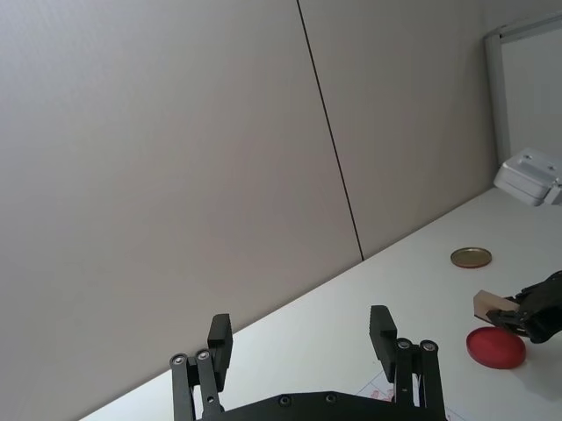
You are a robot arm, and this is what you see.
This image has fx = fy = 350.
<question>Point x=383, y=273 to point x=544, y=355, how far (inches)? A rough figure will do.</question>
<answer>11 in</answer>
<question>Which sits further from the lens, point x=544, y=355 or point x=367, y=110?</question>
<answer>Point x=367, y=110</answer>
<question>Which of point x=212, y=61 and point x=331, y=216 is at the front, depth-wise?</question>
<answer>Point x=212, y=61</answer>
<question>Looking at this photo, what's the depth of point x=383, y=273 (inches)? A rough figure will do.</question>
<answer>25 in</answer>
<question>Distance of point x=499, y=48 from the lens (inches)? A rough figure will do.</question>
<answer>30 in</answer>
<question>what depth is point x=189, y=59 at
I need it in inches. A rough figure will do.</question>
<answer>20 in</answer>
